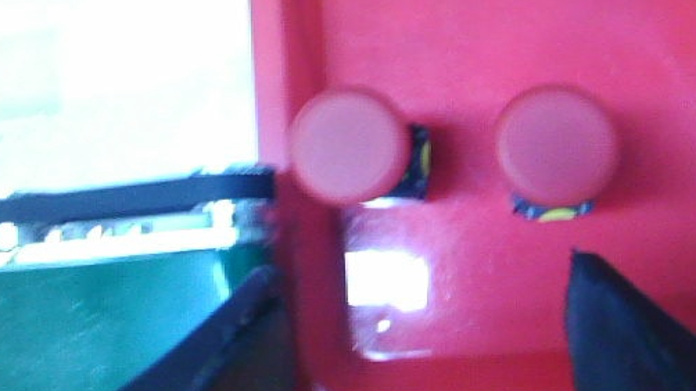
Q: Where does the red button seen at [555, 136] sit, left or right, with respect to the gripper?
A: right
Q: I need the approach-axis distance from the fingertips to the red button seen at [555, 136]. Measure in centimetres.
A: 9.2
